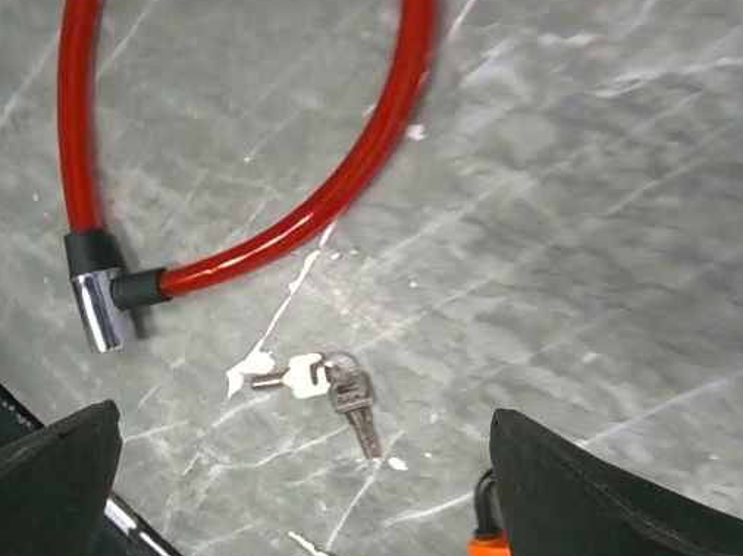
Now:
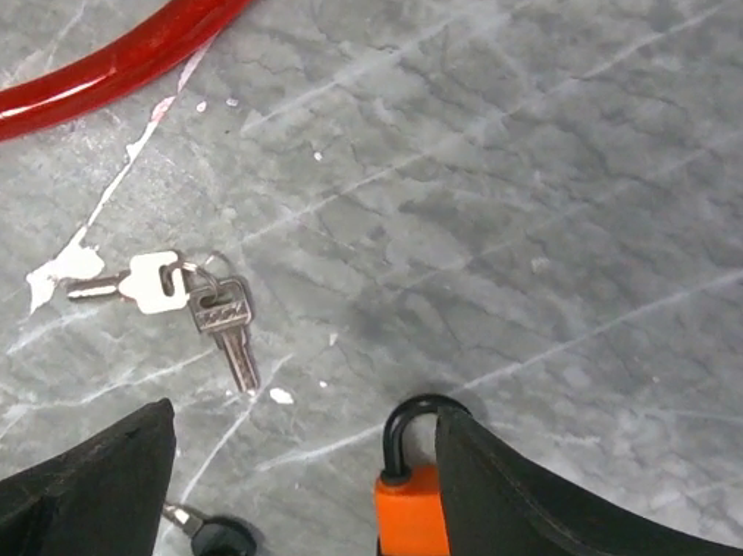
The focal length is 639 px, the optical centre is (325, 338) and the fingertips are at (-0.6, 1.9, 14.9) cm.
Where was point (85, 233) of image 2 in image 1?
[263, 343]
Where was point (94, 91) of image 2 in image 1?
[269, 251]
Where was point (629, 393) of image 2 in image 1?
[690, 470]
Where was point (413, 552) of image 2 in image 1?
out of view
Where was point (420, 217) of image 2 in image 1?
[490, 324]
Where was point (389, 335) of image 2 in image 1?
[476, 416]
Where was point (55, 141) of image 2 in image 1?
[246, 283]
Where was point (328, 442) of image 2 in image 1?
[435, 503]
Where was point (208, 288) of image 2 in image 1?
[341, 379]
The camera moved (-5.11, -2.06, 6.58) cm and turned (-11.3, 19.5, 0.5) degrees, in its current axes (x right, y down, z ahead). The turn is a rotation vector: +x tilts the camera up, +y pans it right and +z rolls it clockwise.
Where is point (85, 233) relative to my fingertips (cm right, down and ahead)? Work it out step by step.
Match in image 1: (263, 343)
Lens distortion: small
Without the rotation = (263, 343) rotated by (11.3, -19.5, -0.5) degrees = (22, 210)
Shift in x = 22 − 85 = -63 px
Pixels from centre = 22 − 325 = -303 px
Depth = (focal length × move right − pixels from centre × move ahead) ÷ shift = (639 × (-5.11) − (-303) × 6.58) ÷ (-63) = (-3265.29 − (-1993.74)) ÷ (-63) = -1271.55 ÷ (-63) = 20.2 cm
Right of the camera = (x − centre x) × depth ÷ focal length = (85 − 325) × 20.2 ÷ 639 = -7.6 cm
Down from the camera = (y − centre y) × depth ÷ focal length = (233 − 338) × 20.2 ÷ 639 = -3.3 cm
From the fingertips = (right, down, depth) − fingertips = (-7.6, -3.3, 20.2) − (-0.6, 1.9, 14.9) = (-7.0, -5.2, 5.3) cm
Would closing now pinch that exact spot? no
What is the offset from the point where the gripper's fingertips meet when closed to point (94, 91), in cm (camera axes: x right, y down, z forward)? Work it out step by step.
Match in image 1: (269, 251)
Lens distortion: small
Without the rotation = (269, 251) rotated by (11.3, -19.5, -0.5) degrees = (22, 102)
Shift in x = 22 − 94 = -72 px
Pixels from centre = 22 − 325 = -303 px
Depth = (focal length × move right − pixels from centre × move ahead) ÷ shift = (639 × (-5.11) − (-303) × 6.58) ÷ (-72) = (-3265.29 − (-1993.74)) ÷ (-72) = -1271.55 ÷ (-72) = 17.7 cm
Right of the camera = (x − centre x) × depth ÷ focal length = (94 − 325) × 17.7 ÷ 639 = -6.4 cm
Down from the camera = (y − centre y) × depth ÷ focal length = (91 − 338) × 17.7 ÷ 639 = -6.8 cm
From the fingertips = (right, down, depth) − fingertips = (-6.4, -6.8, 17.7) − (-0.6, 1.9, 14.9) = (-5.8, -8.7, 2.8) cm
Would closing now pinch that exact spot? no
